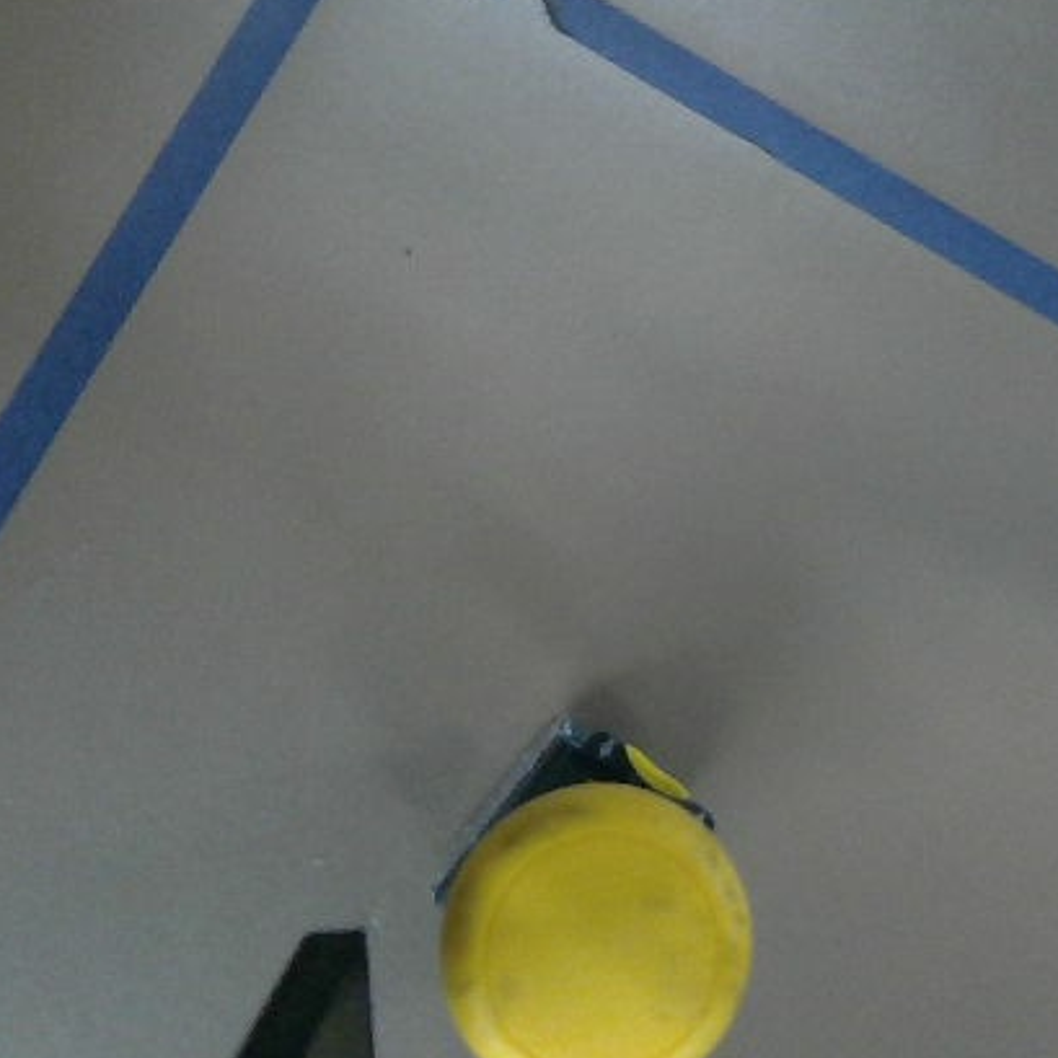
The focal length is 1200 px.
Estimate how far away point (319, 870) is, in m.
0.217
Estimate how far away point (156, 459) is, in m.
0.219
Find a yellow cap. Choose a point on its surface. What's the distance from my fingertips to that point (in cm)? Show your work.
Where the fingertips would meet: at (727, 953), depth ≈ 16.0 cm
Yellow cap: at (596, 948), depth ≈ 16.3 cm
Forward = object depth − fingertip depth = 16.3 − 16.0 = 0.3 cm
Right of the fingertips ≈ -1.8 cm
Down from the fingertips ≈ 0.0 cm
Straight-line distance = √(forward² + right² + down²) = √(0.3² + (-1.8)² + 0.0²) = 1.8 cm
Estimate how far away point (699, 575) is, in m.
0.230
